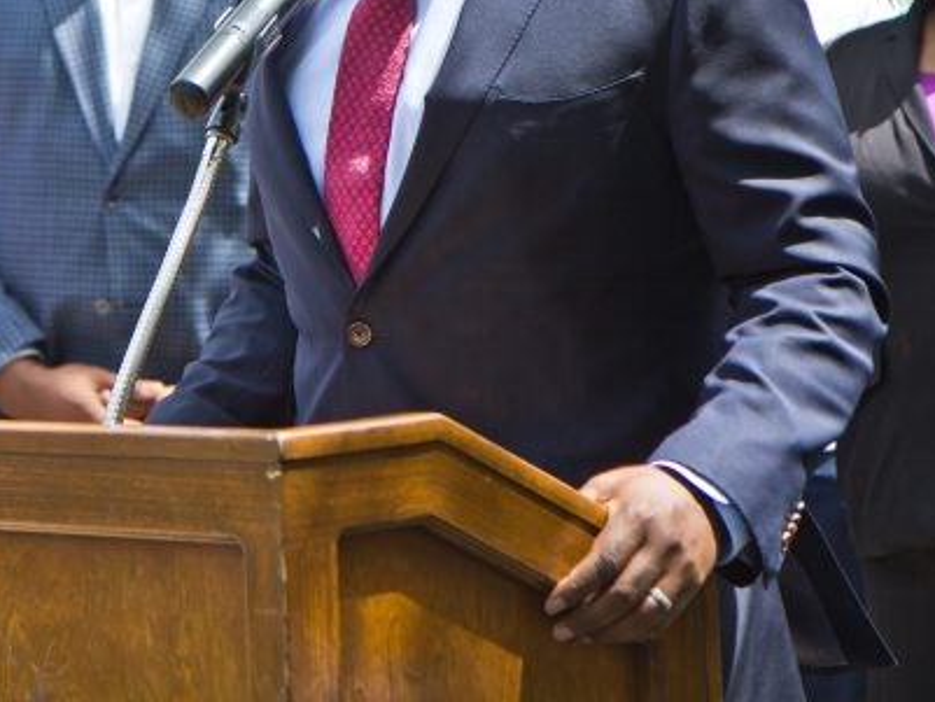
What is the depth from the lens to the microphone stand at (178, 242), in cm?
485.1
